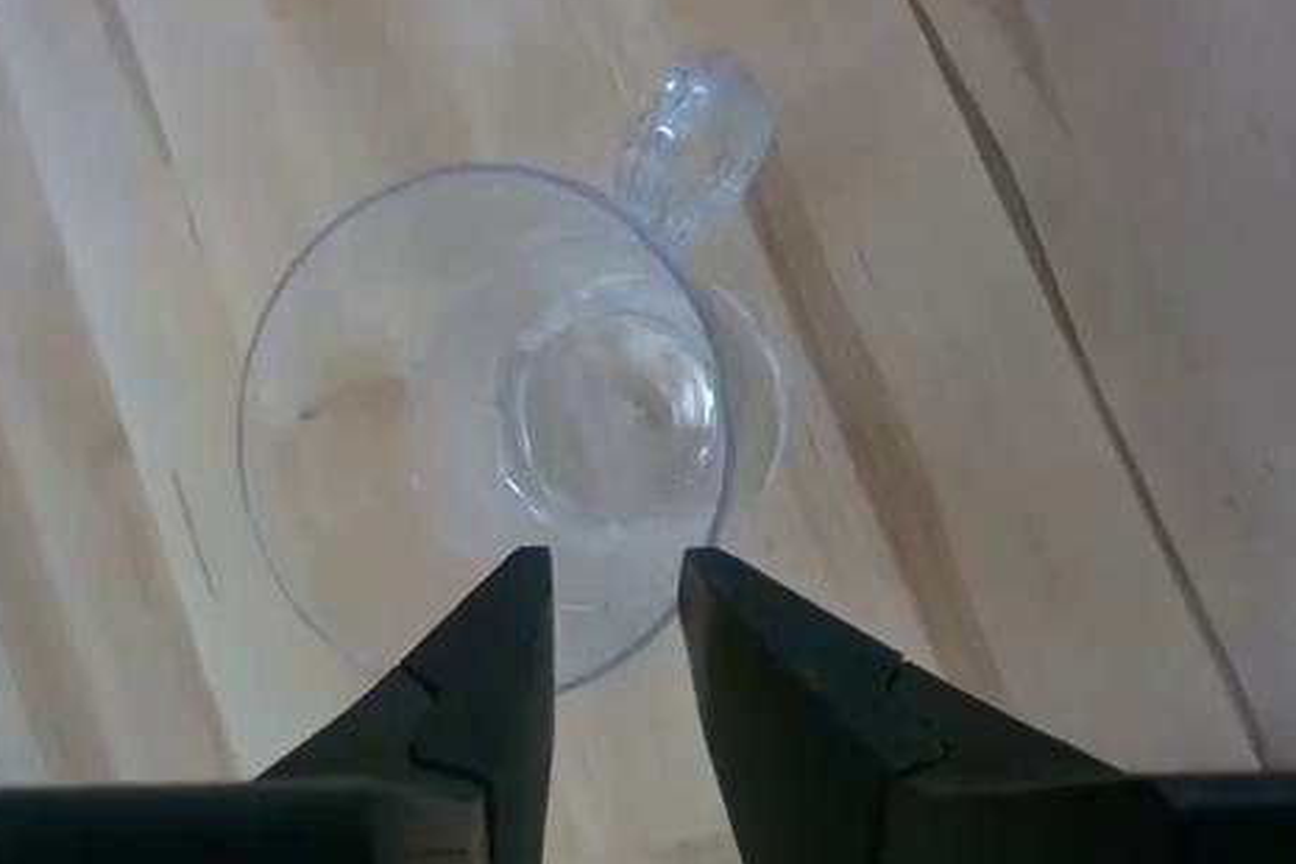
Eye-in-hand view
What's the handle at x=700, y=140's width? I need it in inches. Answer in JSON.
Answer:
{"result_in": 1.1}
Range to the handle at x=700, y=140? I need it in inches. Answer in JSON.
Answer:
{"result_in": 7.5}
Please tell me how long the handle at x=700, y=140 is. I need it in inches. Answer in JSON.
Answer:
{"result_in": 1.5}
